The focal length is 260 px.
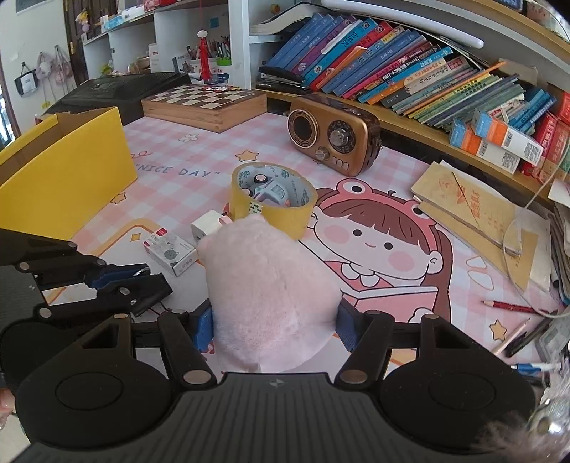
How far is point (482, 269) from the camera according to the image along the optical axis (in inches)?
9.43

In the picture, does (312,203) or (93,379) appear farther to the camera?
(312,203)

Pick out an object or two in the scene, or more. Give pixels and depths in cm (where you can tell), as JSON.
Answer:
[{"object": "yellow box", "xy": [67, 175], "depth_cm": 24.3}, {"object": "charger cube", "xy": [207, 226]}, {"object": "tape roll", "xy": [273, 198]}, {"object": "small box", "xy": [170, 251], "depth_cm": 24.2}, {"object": "pink plush toy", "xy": [271, 292], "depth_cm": 11.2}]

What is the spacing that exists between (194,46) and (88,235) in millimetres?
788

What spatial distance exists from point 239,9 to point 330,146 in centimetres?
39.0

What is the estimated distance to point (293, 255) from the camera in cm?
12.7

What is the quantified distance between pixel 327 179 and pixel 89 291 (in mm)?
325

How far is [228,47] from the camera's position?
69.5cm

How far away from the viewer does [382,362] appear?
0.063 metres

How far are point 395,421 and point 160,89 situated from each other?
30.85 inches

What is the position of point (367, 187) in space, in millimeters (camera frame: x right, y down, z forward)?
(126, -66, 343)

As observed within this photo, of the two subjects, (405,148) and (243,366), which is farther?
(405,148)

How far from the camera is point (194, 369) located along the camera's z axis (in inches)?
2.34

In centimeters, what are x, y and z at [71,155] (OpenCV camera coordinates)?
(-24.5, -9.7, 24.0)

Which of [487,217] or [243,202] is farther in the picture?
[487,217]

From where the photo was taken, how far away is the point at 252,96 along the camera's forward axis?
493 mm

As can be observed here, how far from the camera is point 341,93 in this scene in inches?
20.01

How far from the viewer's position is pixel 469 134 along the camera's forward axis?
35.1 cm
